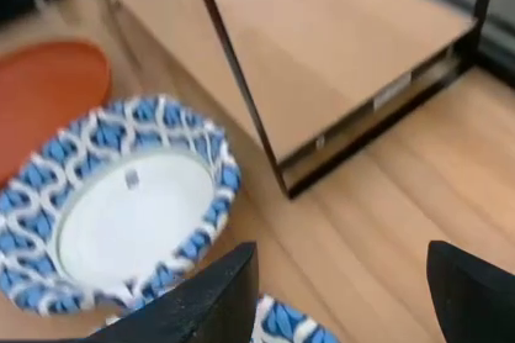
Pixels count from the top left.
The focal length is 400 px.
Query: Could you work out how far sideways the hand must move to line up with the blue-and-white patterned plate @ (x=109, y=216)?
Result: It comes to 0.175 meters left.
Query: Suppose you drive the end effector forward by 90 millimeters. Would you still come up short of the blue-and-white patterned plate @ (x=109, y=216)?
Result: Yes.
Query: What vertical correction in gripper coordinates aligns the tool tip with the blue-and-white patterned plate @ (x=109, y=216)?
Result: Go 0.079 meters down.
